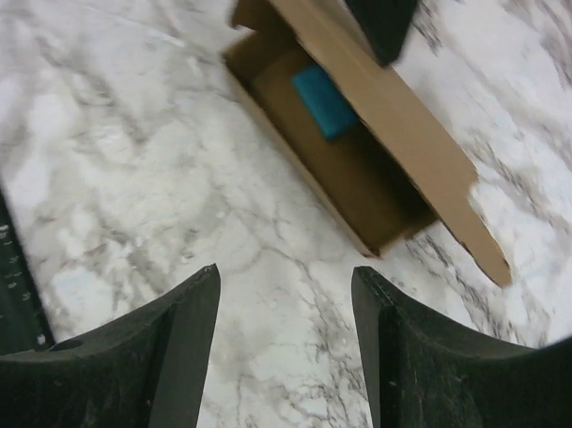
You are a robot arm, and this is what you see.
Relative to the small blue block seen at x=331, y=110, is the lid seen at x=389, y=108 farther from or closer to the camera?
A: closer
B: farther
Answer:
A: closer
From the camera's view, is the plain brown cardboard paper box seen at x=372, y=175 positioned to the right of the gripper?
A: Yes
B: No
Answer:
A: Yes
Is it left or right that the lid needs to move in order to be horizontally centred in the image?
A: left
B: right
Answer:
A: left
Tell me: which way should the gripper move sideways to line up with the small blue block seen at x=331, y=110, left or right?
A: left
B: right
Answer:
B: right
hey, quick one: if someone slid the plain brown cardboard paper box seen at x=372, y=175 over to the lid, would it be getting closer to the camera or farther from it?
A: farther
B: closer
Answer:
B: closer
